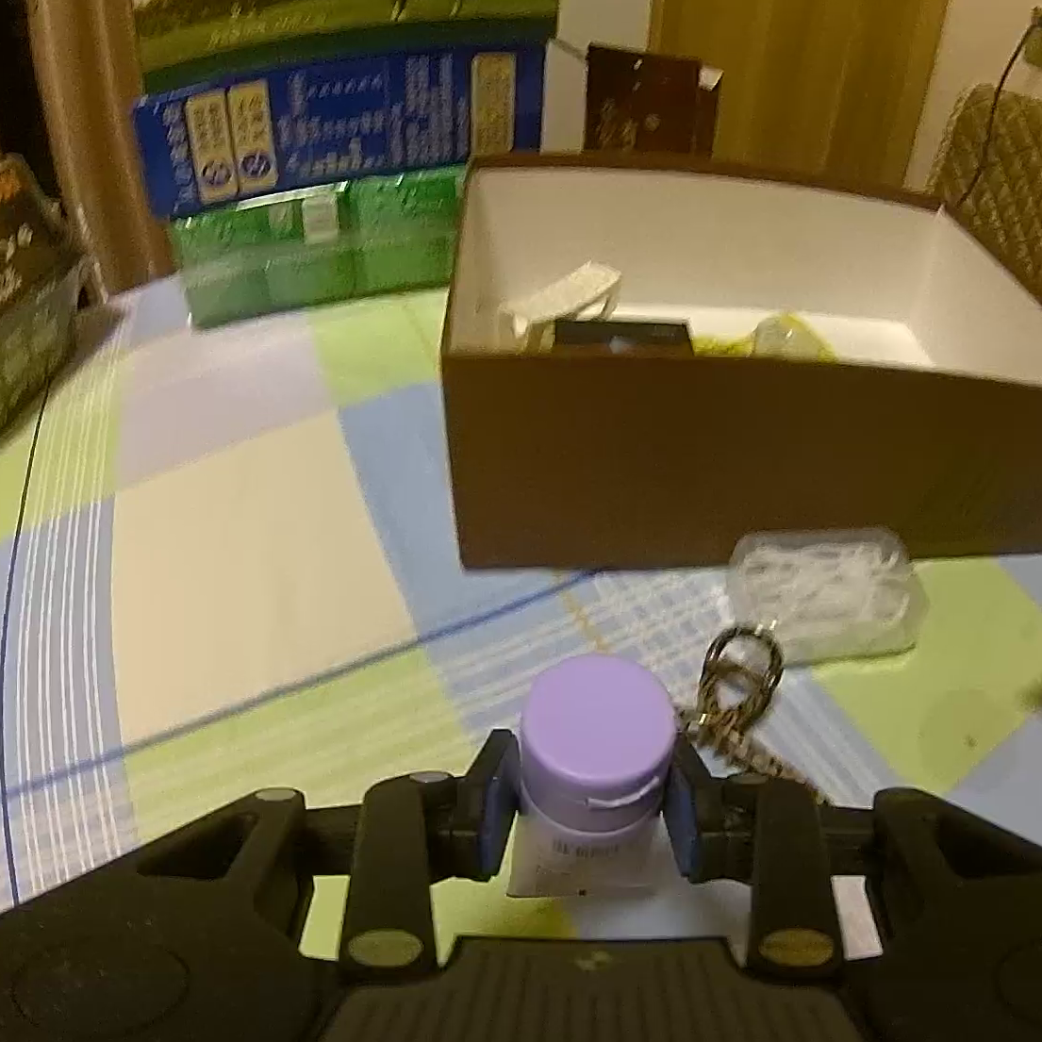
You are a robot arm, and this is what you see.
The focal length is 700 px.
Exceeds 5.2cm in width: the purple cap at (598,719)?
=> No
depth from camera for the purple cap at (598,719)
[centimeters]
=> Approximately 12.0cm
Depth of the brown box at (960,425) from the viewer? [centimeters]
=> Approximately 27.6cm
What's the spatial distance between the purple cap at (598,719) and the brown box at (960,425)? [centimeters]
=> Approximately 24.3cm
